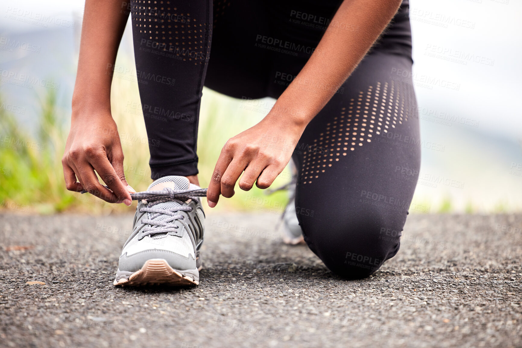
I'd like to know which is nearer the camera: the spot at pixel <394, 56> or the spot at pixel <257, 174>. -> spot at pixel <257, 174>
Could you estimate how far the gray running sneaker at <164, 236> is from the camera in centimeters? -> 62.4
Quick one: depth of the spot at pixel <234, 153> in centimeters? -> 59.9
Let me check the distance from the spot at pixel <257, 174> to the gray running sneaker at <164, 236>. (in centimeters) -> 14.0
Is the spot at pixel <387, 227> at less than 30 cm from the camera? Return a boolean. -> False
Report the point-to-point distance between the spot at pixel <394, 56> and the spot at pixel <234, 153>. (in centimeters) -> 36.3
